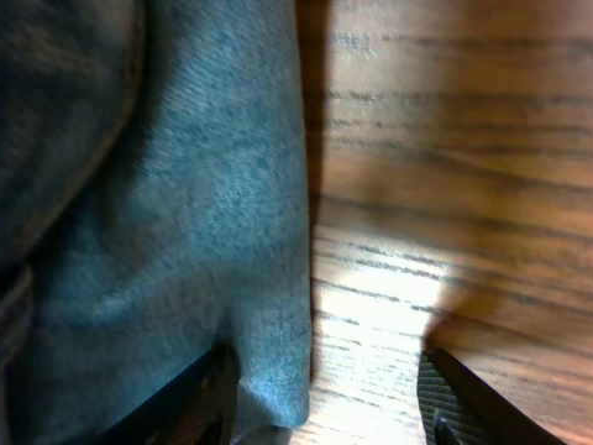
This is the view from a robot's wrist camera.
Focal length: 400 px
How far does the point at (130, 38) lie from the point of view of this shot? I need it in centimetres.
7.2 cm
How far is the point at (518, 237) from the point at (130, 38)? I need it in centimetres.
8.1 cm
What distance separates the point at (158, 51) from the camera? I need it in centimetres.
7.3 cm
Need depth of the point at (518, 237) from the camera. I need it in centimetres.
7.5 cm
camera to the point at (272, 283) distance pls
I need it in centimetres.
9.1 cm
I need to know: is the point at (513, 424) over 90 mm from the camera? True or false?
False
